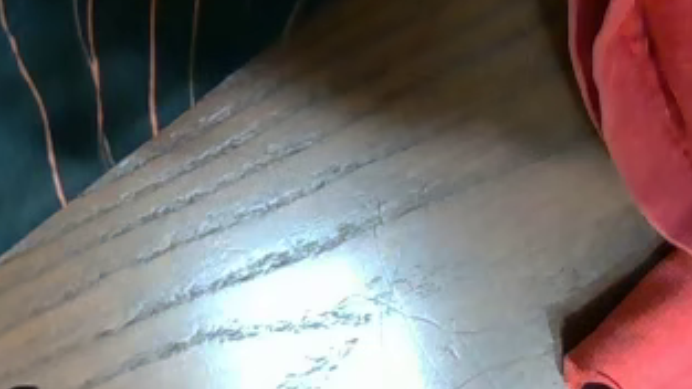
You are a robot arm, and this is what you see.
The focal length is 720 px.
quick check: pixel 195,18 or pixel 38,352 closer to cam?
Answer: pixel 195,18
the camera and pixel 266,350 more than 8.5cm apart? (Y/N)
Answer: Y
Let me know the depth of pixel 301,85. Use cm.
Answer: ~13.7cm
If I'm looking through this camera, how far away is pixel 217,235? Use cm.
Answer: ~14.6cm
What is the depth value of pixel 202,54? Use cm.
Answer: ~13.0cm
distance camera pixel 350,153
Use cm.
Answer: ~14.0cm
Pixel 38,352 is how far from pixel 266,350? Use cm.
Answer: ~5.1cm
